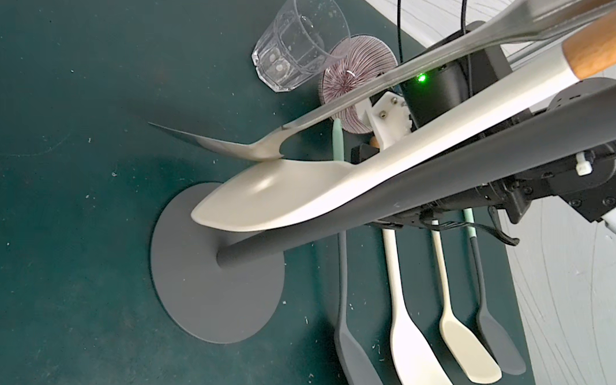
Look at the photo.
Question: Depth to the spot at <74, 256>, please. In centimetres, please.
Answer: 27.0

Question: Could you check which is nearer to the camera, the spot at <120, 190> or the spot at <598, 33>?
Answer: spot at <598, 33>

Question: For this image, determine the depth of the spot at <86, 213>. In centimetres, please.
Answer: 28.3

Question: Quick one: depth of the spot at <385, 325>? In centimetres, please.
Answer: 47.9

Question: Work out how far the spot at <331, 177> is from the camera's viewpoint. In centimetres, please.
Answer: 24.0

Question: distance from camera to the spot at <586, 321>? In centimetres, please.
Answer: 72.5

Question: how far between the spot at <598, 33> and the spot at <74, 256>
In centimetres, please.
Answer: 31.2

